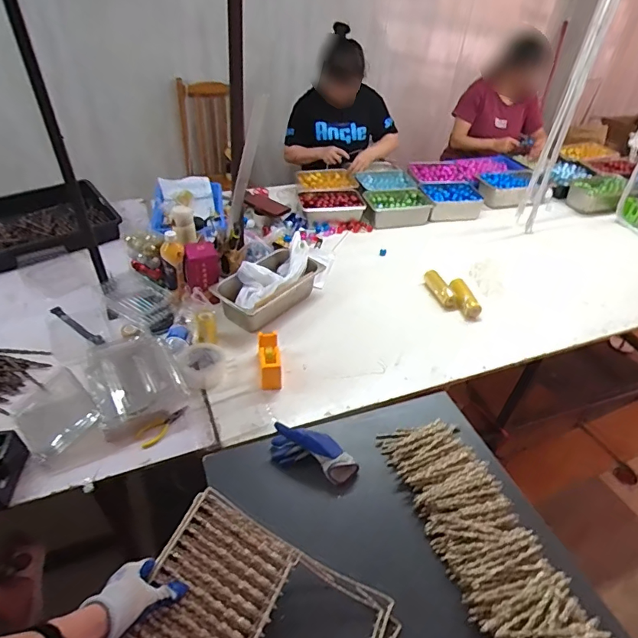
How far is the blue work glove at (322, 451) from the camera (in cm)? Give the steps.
Opposite edges: (272, 438), (358, 469)
Physical size across the view ≈ 19.0 cm
Size in the image = sqrt((358 - 272)^2 + (469 - 438)^2) = 91 px
Focal length ≈ 460 px
Depth = focal length * physical size / size in the image = 460 * 19.0 / 91 = 96.0 cm
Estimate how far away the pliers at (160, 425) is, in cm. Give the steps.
Opposite edges: (139, 439), (185, 407)
Physical size across the view ≈ 12.6 cm
Size in the image = sqrt((185 - 139)^2 + (439 - 407)^2) = 56 px
Depth = focal length * physical size / size in the image = 460 * 12.6 / 56 = 103.5 cm
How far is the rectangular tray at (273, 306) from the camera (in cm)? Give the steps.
Opposite edges: (224, 315), (319, 264)
Physical size across the view ≈ 31.4 cm
Size in the image = sqrt((319 - 224)^2 + (315 - 264)^2) = 108 px
Depth = focal length * physical size / size in the image = 460 * 31.4 / 108 = 133.7 cm
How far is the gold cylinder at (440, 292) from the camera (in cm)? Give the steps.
Opposite edges: (425, 272), (456, 309)
Physical size across the view ≈ 15.1 cm
Size in the image = sqrt((456 - 425)^2 + (309 - 272)^2) = 48 px
Depth = focal length * physical size / size in the image = 460 * 15.1 / 48 = 144.7 cm
